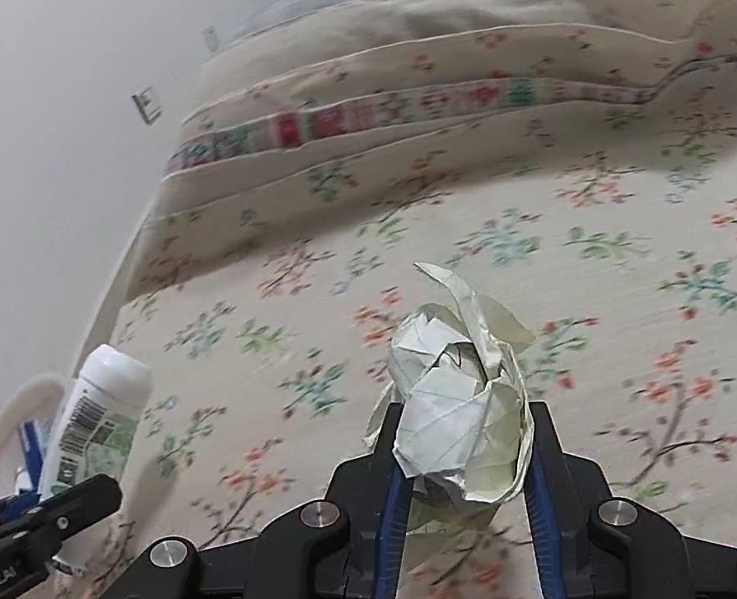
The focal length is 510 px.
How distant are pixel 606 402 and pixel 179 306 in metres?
0.29

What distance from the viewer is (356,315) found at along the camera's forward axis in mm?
280

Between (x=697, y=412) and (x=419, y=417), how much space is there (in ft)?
0.46

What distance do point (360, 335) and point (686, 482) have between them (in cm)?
17.4

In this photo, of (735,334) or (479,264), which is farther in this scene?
(479,264)

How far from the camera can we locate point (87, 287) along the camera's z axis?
35.60 inches

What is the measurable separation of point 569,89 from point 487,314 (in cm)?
22.1

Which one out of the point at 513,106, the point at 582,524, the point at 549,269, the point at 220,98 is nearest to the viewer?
the point at 582,524

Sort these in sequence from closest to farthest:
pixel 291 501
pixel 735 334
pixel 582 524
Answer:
pixel 582 524, pixel 735 334, pixel 291 501

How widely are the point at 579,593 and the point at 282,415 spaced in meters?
0.21

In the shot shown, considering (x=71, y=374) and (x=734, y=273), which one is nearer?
(x=734, y=273)

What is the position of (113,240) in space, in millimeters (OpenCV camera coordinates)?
(-558, -121, 996)

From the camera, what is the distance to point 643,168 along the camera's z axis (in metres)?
0.27

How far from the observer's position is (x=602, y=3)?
9.64 inches

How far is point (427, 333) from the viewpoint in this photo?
0.375 ft

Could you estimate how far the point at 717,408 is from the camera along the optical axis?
0.540ft

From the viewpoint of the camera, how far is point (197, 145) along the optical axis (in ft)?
1.07

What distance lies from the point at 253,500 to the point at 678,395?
0.20 meters

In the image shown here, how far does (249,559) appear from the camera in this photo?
2.86 inches

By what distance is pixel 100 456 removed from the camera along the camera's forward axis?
0.21 metres

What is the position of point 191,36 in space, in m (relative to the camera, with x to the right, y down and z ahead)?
(-0.596, -0.808, 1.389)

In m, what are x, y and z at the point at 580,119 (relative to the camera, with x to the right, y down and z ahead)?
(0.134, -0.118, 0.293)

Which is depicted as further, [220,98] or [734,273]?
[220,98]
